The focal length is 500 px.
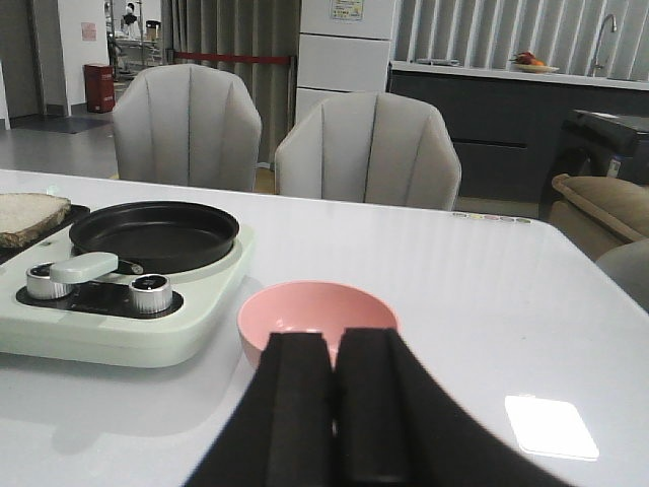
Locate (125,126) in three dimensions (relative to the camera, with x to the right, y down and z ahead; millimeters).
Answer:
(-643, -344, 1642)

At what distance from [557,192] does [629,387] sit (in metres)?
1.34

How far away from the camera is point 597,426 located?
1.313 feet

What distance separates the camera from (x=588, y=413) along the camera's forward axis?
1.359 ft

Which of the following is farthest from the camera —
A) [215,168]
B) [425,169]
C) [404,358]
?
[215,168]

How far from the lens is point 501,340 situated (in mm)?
510

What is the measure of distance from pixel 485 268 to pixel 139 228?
0.45 metres

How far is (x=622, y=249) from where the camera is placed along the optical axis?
0.71 metres

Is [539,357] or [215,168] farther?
[215,168]

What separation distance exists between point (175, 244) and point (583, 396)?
0.41 meters

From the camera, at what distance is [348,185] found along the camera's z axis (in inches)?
53.79

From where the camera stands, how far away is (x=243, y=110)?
170.6 centimetres

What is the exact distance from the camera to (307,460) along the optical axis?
0.242 ft

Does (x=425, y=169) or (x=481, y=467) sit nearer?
(x=481, y=467)

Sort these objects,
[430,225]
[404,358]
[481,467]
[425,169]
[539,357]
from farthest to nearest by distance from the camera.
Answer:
[425,169] → [430,225] → [539,357] → [404,358] → [481,467]

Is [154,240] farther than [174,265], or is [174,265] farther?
[154,240]

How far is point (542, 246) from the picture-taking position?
0.78 meters

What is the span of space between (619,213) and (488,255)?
0.81m

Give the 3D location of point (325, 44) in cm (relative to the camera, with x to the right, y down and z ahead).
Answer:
(1.9, -117.0, 312.9)

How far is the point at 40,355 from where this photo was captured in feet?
1.29

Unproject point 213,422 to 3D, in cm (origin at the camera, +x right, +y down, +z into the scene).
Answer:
(-8.0, 14.1, 37.2)

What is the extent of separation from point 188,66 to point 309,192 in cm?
79.5

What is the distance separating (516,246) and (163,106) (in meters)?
1.36
